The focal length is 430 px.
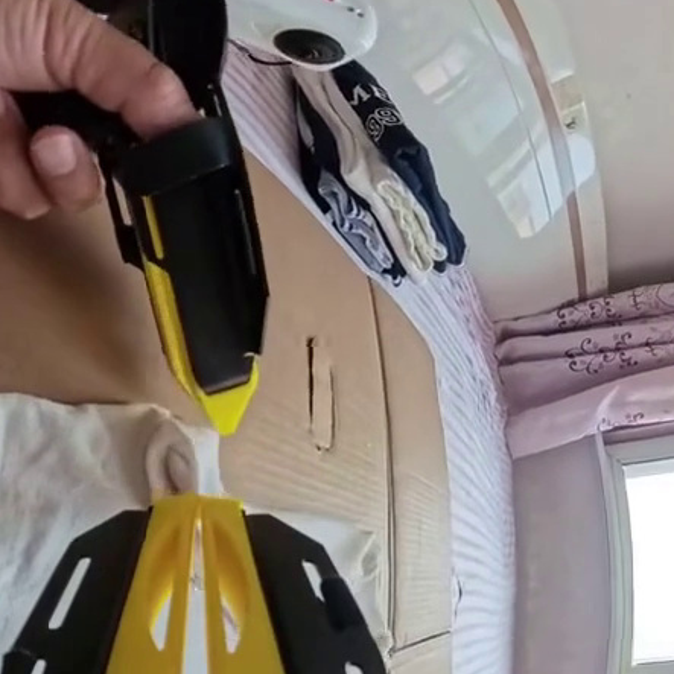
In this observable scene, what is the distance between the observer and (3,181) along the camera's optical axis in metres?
0.166

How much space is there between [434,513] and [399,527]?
7.51 inches

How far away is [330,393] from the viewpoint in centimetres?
54.0

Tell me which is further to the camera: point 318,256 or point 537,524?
point 537,524

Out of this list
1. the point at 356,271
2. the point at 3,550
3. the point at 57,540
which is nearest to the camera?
the point at 3,550

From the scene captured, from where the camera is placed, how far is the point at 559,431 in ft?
6.987

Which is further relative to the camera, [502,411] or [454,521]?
[502,411]

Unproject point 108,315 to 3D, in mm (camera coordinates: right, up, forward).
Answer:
(-151, 23, 273)

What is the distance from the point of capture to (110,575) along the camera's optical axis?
0.226ft

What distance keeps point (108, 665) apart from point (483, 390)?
72.58 inches

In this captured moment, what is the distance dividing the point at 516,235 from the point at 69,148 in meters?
2.053

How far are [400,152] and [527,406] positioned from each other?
1960mm

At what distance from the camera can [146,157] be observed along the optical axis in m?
0.171

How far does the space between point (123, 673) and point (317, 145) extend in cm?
82.3

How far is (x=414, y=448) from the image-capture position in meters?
0.770

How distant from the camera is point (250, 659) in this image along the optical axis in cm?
5.8

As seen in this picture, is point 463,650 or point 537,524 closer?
point 463,650

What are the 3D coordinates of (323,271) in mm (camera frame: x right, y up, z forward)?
(-17, 94, 650)

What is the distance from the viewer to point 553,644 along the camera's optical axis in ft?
5.854

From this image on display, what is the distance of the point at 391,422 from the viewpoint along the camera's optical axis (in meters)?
0.703

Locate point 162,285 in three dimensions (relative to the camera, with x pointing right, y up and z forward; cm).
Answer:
(-7.8, 2.8, 19.5)

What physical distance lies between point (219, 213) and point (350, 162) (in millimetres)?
602

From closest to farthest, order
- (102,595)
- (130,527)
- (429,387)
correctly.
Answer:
(102,595) < (130,527) < (429,387)
